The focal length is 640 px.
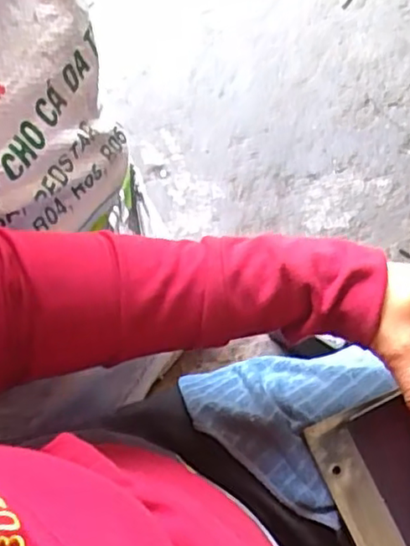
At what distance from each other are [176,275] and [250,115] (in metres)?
0.882

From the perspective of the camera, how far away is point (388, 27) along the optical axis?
4.225 ft

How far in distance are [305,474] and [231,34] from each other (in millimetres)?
1104

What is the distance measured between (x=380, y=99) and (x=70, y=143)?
870 mm

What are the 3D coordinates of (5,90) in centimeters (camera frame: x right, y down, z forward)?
(-12.7, -11.7, 43.3)

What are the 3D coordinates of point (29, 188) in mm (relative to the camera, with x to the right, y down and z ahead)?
(-119, -58, 456)

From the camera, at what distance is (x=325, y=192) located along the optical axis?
1.122 m

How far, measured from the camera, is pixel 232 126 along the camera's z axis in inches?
47.51

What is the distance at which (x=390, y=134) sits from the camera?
1.172 meters

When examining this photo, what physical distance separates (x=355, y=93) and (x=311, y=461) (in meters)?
0.934

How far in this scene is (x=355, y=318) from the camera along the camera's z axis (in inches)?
15.37

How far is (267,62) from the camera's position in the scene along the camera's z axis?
128.0cm

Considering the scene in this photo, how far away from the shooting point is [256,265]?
1.297ft

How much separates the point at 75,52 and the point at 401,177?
0.775m

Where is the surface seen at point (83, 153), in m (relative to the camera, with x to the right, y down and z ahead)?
(-0.091, -0.090, 0.502)

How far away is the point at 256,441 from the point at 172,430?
6.1 cm

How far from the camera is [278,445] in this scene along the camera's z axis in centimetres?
44.9

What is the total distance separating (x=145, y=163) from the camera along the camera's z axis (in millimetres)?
1181
